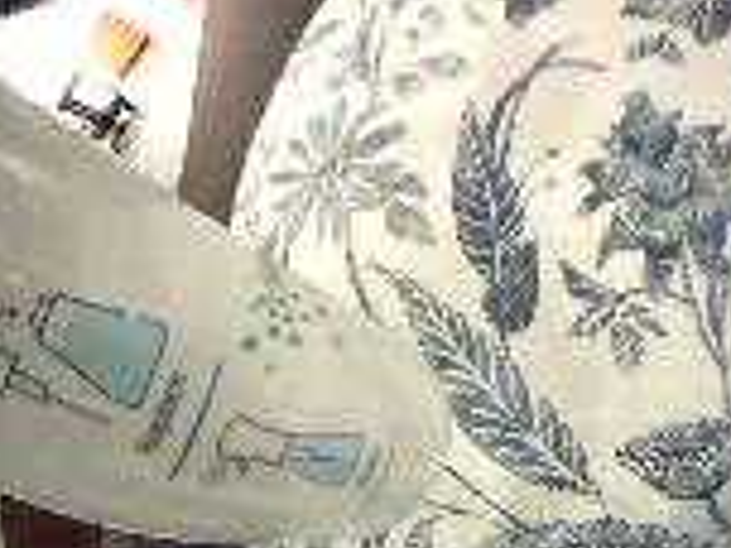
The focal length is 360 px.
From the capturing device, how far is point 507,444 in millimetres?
127

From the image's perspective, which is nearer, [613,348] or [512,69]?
[613,348]

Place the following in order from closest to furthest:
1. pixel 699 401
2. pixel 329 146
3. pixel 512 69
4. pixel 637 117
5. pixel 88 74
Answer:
pixel 699 401 < pixel 637 117 < pixel 512 69 < pixel 329 146 < pixel 88 74

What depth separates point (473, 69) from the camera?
0.551 feet

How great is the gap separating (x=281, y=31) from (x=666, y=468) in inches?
97.28

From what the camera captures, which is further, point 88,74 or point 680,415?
point 88,74

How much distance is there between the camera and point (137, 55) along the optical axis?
370.8 centimetres

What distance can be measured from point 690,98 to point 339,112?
0.19m

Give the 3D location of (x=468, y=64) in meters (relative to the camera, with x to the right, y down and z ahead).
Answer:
(0.055, -0.111, 0.170)

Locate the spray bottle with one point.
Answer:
(55, 353)

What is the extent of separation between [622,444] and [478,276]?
3.38 inches

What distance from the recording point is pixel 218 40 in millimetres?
2495

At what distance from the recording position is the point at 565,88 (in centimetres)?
13.8

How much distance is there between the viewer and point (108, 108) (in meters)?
3.23

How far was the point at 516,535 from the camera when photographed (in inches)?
4.55

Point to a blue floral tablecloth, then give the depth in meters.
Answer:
(531, 185), 0.142 meters

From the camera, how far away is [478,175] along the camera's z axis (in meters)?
0.16

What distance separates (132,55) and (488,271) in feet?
17.66

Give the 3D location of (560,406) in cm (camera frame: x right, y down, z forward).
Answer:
(7.0, 5.0, 11.9)
